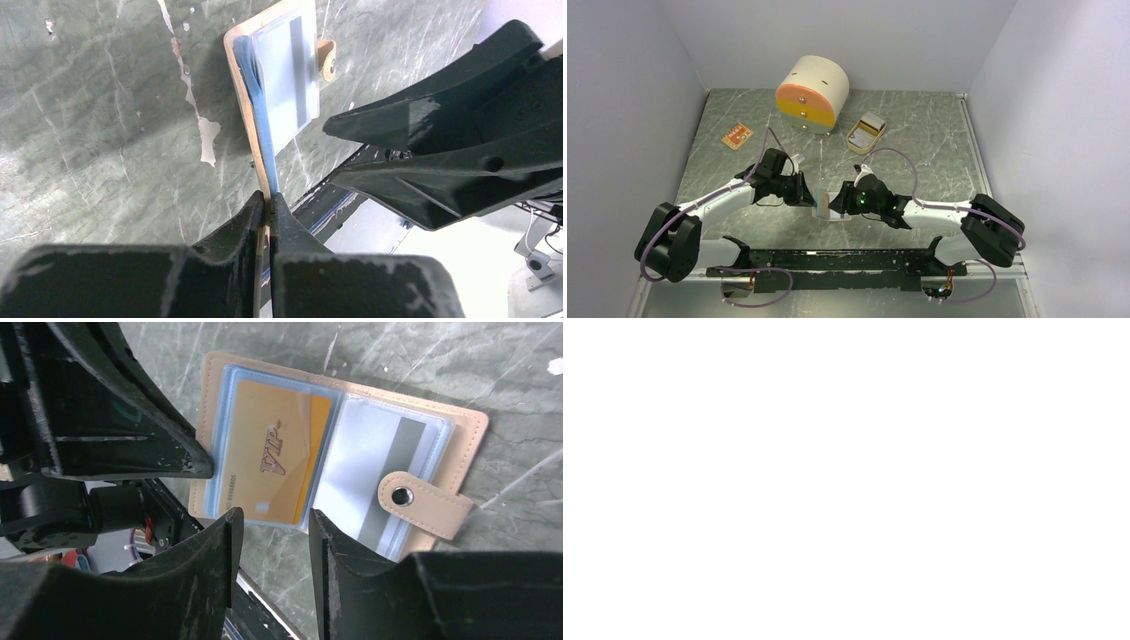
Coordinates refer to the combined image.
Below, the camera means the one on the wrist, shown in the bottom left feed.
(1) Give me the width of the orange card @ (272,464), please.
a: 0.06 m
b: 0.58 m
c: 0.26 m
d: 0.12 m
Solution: a
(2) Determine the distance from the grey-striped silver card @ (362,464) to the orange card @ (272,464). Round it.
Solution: 0.05 m
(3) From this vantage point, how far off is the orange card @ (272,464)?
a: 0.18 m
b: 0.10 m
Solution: a
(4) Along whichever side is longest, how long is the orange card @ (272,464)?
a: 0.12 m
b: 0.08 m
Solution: b
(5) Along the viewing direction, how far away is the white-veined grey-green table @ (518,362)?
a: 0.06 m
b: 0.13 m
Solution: b
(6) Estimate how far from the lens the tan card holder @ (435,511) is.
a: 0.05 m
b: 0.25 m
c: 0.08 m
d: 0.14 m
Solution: d
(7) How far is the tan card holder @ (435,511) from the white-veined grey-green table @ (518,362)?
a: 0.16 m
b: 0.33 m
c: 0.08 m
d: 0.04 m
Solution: c
